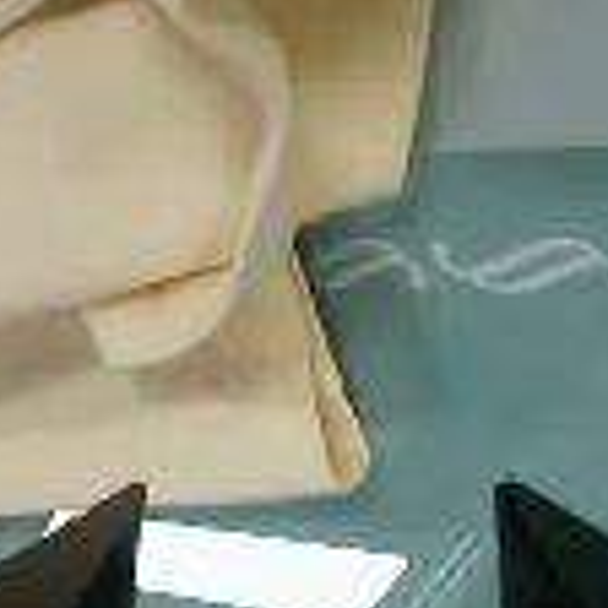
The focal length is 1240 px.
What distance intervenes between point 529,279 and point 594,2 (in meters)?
0.045

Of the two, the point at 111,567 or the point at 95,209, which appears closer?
the point at 111,567

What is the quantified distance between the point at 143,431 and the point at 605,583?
0.122 metres

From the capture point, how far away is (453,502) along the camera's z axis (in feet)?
0.724

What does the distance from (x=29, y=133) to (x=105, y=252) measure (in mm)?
27

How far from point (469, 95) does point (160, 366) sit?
0.289 feet

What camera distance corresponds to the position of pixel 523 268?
0.645ft

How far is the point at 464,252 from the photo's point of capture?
20.1 cm

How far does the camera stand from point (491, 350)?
0.672 feet

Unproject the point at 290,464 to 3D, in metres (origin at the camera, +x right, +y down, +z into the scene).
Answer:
(-0.003, 0.030, 0.234)

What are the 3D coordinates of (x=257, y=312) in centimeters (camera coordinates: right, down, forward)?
(-0.8, 0.1, 22.5)

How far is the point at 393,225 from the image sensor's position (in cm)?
20.6

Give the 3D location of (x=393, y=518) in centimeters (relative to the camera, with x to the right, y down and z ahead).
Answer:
(1.6, 3.9, 22.9)

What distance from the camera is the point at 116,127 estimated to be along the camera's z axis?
0.715 feet

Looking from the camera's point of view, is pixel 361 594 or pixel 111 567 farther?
pixel 361 594

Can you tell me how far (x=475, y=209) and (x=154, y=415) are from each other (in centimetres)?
8.7

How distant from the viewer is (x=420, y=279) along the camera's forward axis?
0.207 meters

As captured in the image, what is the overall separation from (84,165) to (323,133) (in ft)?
0.161

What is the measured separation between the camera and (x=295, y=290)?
21.8cm

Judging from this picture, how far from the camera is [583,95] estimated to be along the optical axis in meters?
0.181
